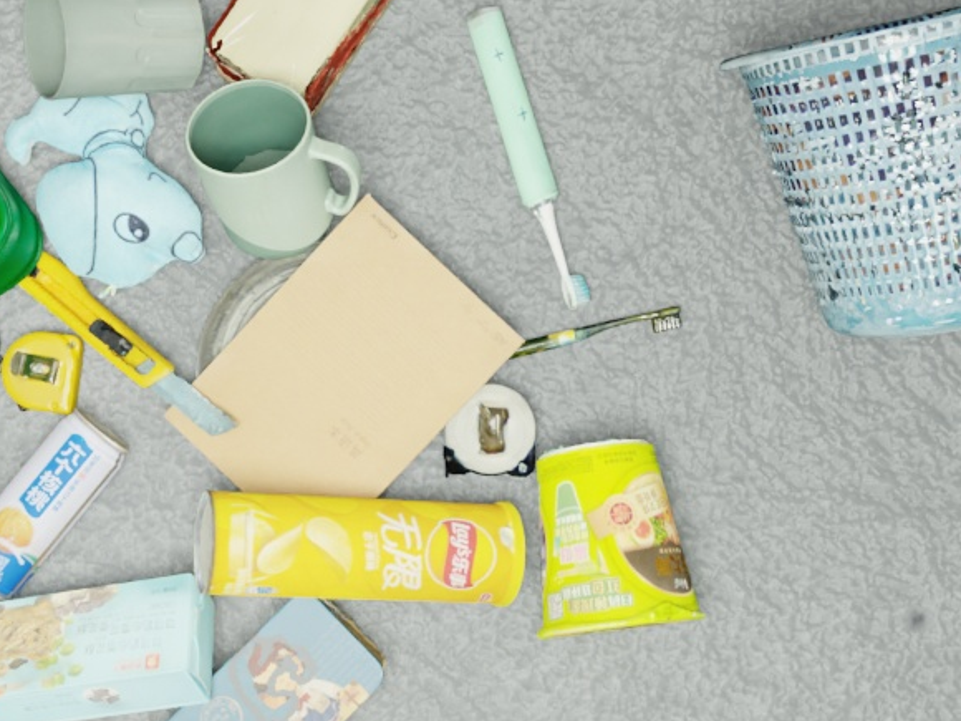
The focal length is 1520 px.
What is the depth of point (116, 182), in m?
1.05
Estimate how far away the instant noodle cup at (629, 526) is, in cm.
102.1
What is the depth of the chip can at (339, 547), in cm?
101.3
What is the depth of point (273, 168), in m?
0.99
